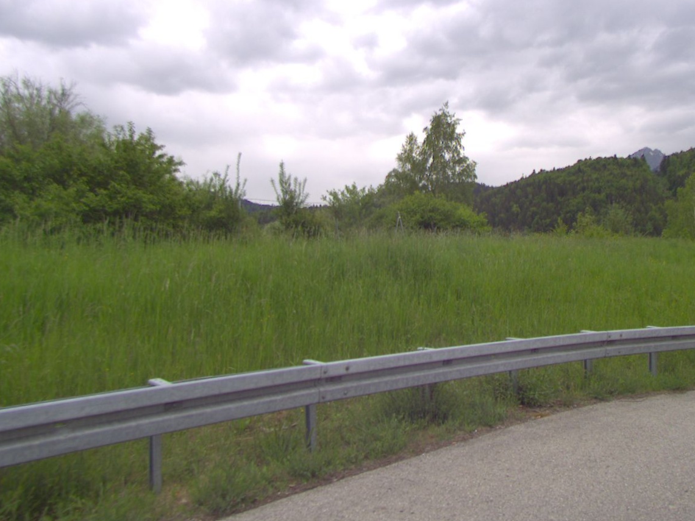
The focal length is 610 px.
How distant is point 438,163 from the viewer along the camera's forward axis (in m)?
43.9

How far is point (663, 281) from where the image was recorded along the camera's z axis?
13.9 m

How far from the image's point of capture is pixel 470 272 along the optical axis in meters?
12.3

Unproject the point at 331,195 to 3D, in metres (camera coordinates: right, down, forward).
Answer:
(-0.46, -1.92, 18.66)

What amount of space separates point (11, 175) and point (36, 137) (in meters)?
2.05

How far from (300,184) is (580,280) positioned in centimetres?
838

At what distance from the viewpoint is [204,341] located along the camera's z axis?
6.96 m

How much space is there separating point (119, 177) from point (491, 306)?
8342 millimetres

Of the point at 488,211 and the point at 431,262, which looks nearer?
the point at 431,262

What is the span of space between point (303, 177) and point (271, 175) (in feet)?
3.77

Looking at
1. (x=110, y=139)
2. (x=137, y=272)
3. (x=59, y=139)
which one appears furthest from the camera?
(x=59, y=139)

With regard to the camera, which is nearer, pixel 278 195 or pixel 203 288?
pixel 203 288

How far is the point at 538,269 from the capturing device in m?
13.3

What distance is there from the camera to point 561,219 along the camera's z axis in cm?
4172

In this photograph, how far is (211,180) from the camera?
16171 mm

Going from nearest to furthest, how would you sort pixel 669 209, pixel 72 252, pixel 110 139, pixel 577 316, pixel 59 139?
pixel 72 252, pixel 577 316, pixel 110 139, pixel 59 139, pixel 669 209

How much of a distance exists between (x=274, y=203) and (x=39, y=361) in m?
11.8

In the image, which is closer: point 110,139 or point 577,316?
point 577,316

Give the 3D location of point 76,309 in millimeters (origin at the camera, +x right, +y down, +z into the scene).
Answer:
(-3070, 536, 6989)

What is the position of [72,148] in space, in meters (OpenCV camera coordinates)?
(-5.94, -2.34, 13.40)

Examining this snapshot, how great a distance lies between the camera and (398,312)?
29.3 feet

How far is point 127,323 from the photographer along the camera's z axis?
701 centimetres

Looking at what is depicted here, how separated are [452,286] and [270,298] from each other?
129 inches
